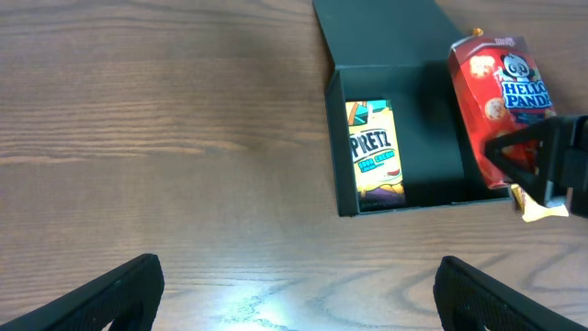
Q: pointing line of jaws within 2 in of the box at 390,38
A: no
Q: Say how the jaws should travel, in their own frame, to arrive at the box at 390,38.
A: right by 5.2 in, up by 2.0 in, forward by 14.9 in
